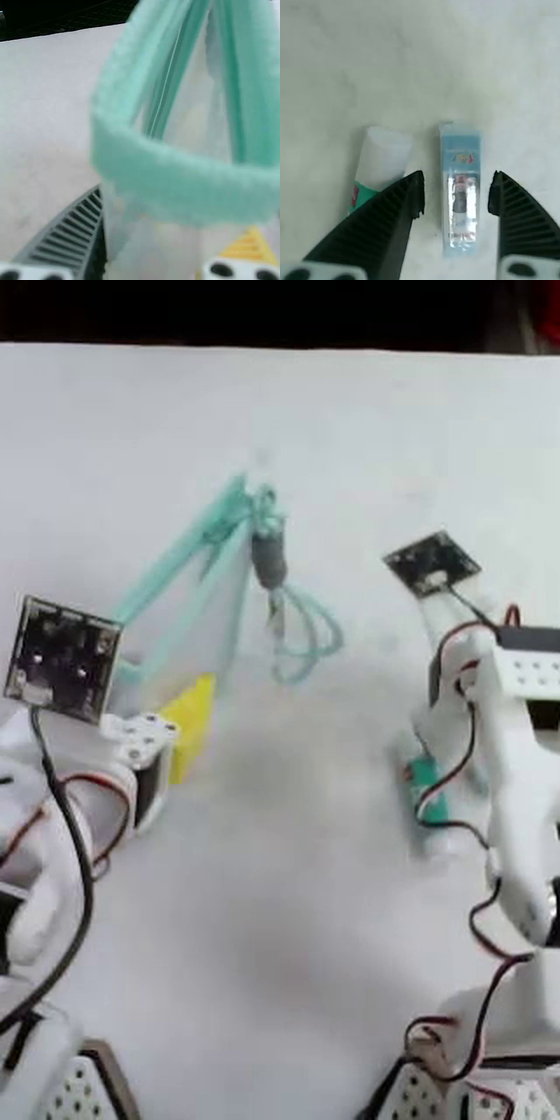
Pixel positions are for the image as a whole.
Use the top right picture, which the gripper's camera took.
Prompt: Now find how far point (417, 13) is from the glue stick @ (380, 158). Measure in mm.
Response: approx. 62 millimetres

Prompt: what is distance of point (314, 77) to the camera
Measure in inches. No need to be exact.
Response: approx. 5 inches

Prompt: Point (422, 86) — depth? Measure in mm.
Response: approx. 127 millimetres

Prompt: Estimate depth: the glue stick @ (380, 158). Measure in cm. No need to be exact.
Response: approx. 12 centimetres

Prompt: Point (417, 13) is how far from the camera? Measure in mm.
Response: approx. 120 millimetres

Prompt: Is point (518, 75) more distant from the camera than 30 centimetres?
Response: no

